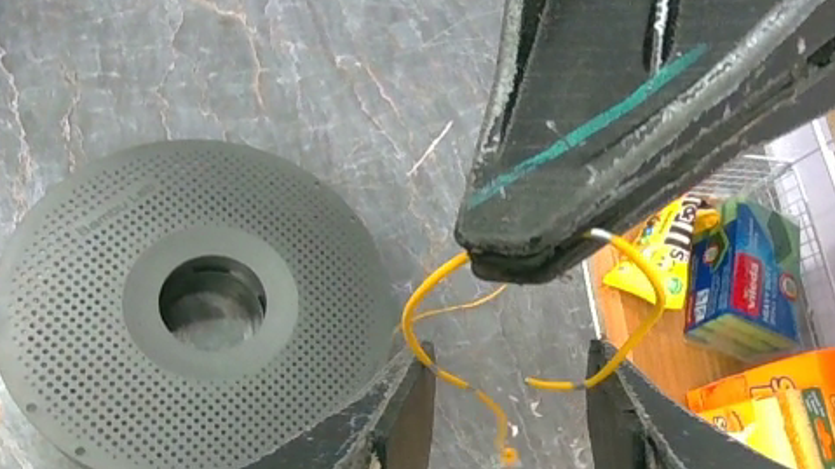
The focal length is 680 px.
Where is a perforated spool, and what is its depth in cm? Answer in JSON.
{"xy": [159, 412], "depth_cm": 34.1}
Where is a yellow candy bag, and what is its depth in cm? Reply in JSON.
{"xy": [670, 229], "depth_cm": 57.2}
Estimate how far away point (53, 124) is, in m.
0.427
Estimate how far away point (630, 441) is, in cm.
9.6
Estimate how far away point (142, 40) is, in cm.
47.2
